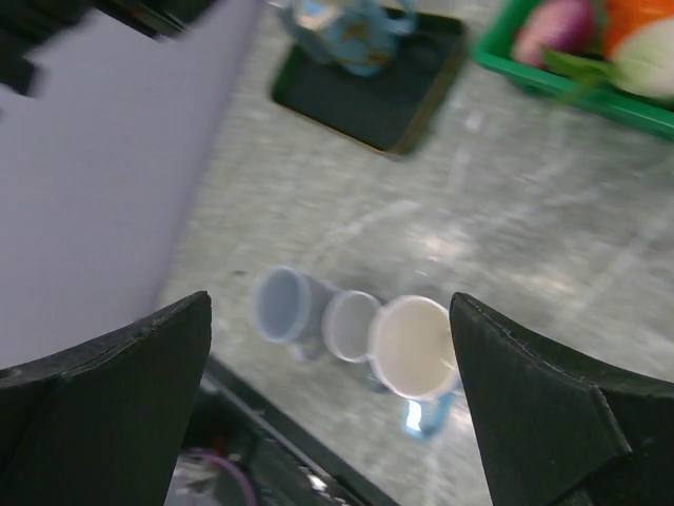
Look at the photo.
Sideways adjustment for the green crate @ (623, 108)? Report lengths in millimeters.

Right 224 mm.

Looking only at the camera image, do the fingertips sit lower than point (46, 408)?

No.

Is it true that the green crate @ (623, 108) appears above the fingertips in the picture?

Yes.

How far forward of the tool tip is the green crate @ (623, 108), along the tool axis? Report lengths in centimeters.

21.4 cm.

